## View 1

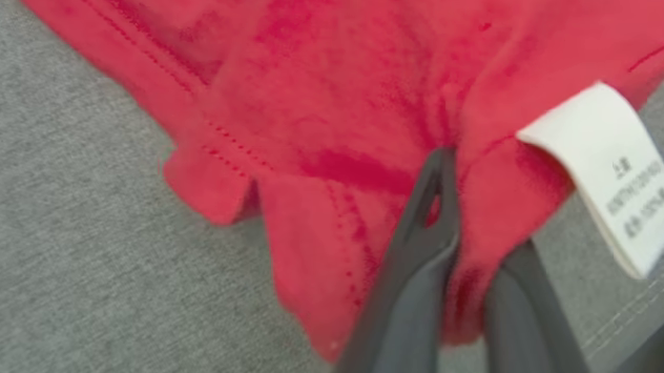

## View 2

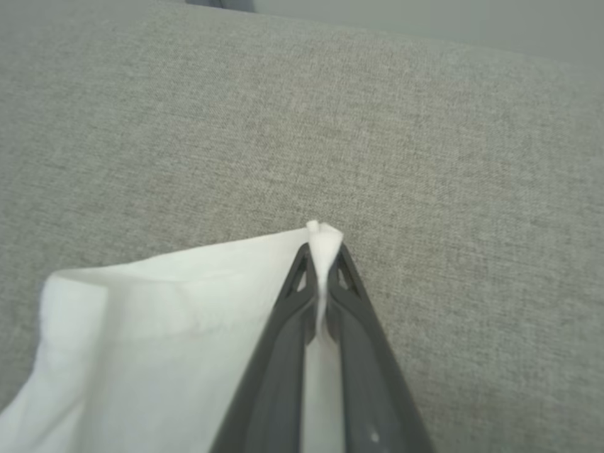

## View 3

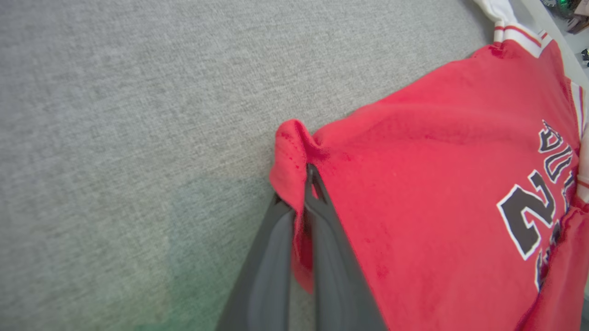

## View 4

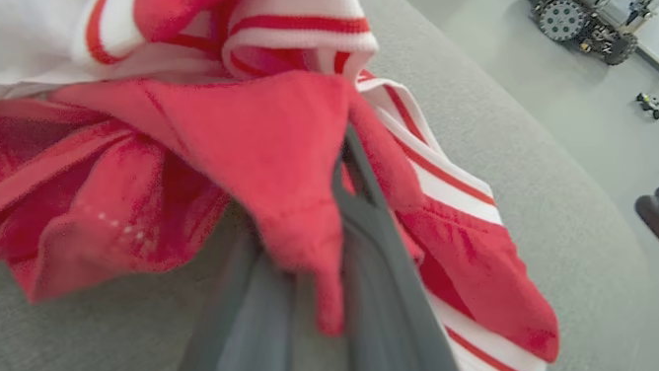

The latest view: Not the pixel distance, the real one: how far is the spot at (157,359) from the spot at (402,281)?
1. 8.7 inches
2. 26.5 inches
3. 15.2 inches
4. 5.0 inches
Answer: 4. 5.0 inches
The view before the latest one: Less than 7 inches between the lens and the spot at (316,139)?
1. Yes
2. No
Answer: 1. Yes
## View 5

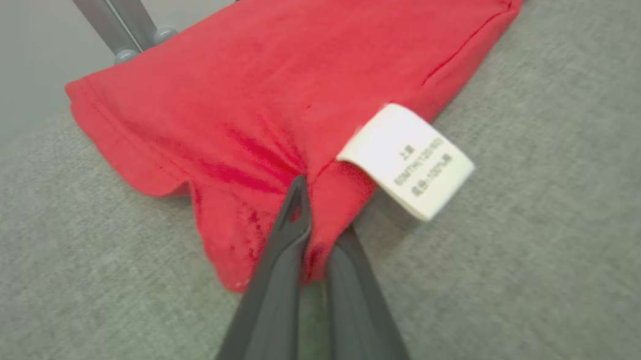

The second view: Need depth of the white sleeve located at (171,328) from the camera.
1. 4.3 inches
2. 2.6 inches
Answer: 1. 4.3 inches
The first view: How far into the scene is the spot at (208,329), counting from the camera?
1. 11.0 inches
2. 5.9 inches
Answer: 2. 5.9 inches
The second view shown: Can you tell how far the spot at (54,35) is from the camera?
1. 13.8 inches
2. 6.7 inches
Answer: 2. 6.7 inches
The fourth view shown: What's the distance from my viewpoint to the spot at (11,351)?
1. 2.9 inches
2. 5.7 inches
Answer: 2. 5.7 inches
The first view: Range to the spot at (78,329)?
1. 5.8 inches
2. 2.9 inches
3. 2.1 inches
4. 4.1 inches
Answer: 1. 5.8 inches
